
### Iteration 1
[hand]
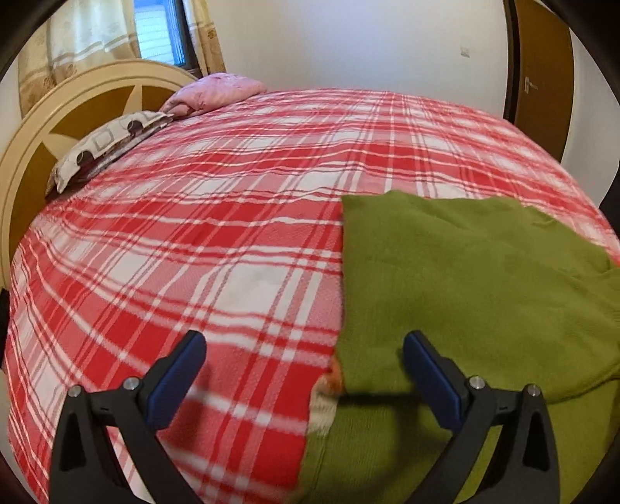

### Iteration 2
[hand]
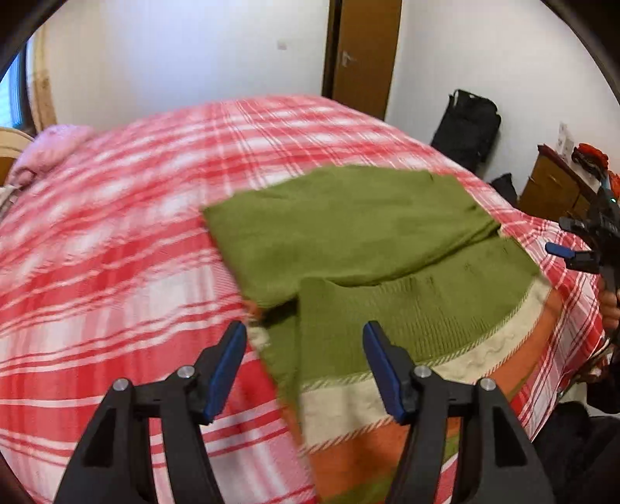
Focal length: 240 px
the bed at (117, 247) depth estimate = 9 inches
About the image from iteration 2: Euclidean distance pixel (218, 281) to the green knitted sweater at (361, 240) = 6 inches
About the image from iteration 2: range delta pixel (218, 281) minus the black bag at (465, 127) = -45 inches
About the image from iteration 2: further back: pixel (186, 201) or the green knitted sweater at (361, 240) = Pixel (186, 201)
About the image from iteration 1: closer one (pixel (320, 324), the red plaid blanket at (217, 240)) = Pixel (320, 324)
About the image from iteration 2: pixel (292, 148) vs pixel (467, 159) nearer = Pixel (292, 148)
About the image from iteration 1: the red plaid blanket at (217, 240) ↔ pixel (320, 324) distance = 5 inches
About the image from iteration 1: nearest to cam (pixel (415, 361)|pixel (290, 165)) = Pixel (415, 361)
